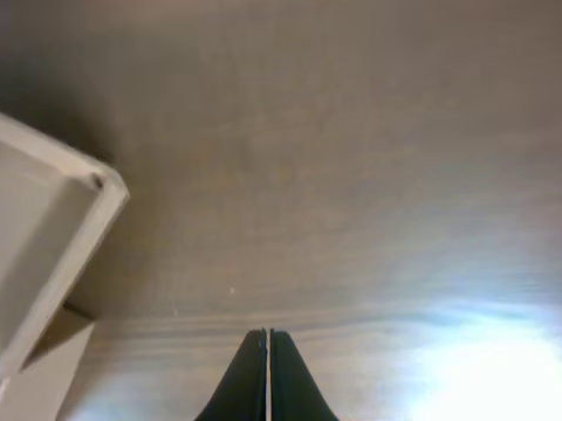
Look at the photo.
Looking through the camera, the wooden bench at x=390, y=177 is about 288 mm away.
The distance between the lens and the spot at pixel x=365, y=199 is 291 mm.
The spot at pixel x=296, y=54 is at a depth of 284 mm.
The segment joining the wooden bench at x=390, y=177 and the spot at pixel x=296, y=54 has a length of 116 mm.
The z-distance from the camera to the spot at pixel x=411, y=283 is 294 mm.
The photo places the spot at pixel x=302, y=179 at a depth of 293 mm.
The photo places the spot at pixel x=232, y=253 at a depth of 303 mm.
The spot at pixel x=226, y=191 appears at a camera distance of 299 mm.
